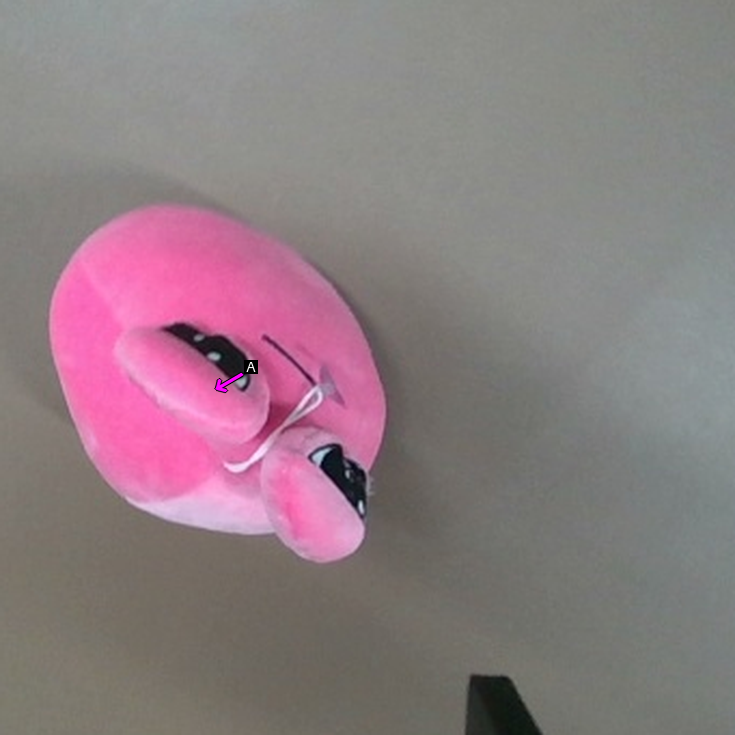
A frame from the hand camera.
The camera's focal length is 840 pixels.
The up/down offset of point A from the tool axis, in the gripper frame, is 5.7 centimeters up.
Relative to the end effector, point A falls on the left.
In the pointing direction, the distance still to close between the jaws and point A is 14.4 centimeters.
